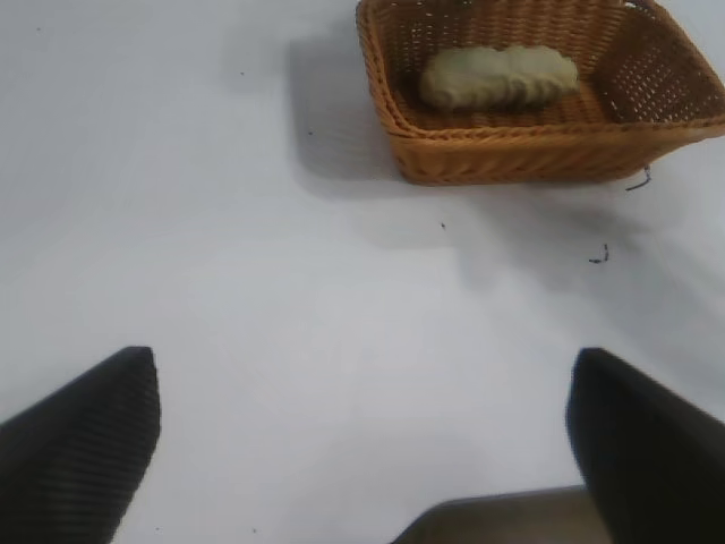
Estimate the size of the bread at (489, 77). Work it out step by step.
Actual size ≈ 13.0 cm
Opposite edges: (420, 80), (576, 75)
Size in the image = √((576 − 420)² + (80 − 75)²) = 156 px
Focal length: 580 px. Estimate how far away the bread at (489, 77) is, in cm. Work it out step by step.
Depth = focal length × actual size ÷ size in the image = 580 × 13.0 ÷ 156 = 48.3 cm
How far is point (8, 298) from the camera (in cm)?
35.9
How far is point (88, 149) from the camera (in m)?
0.437
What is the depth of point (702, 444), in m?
0.084
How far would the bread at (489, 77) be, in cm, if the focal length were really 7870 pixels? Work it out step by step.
Depth = focal length × actual size ÷ size in the image = 7870 × 13.0 ÷ 156 = 655.8 cm
